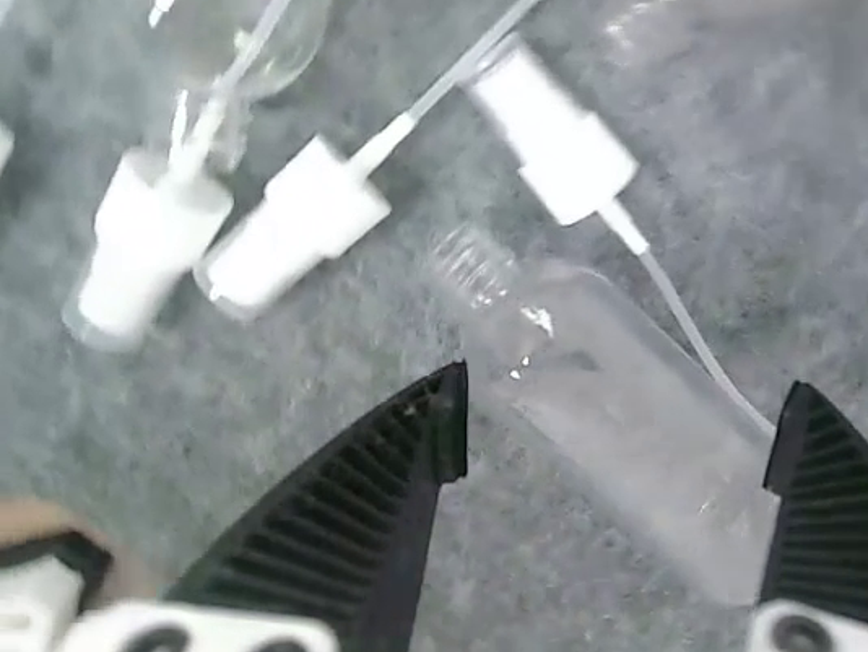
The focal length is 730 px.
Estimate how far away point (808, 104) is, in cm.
18.9
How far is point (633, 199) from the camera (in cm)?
18.9
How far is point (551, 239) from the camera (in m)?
0.188
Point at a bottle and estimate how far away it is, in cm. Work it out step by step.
Pixel: (572, 365)
Endpoints: (562, 462), (666, 337)
Size in pixels = √((666 − 562)² + (462 − 337)²) = 163 px
Actual size ≈ 4.5 cm
Depth = focal length × actual size ÷ size in pixels = 730 × 4.5 ÷ 163 = 20.2 cm
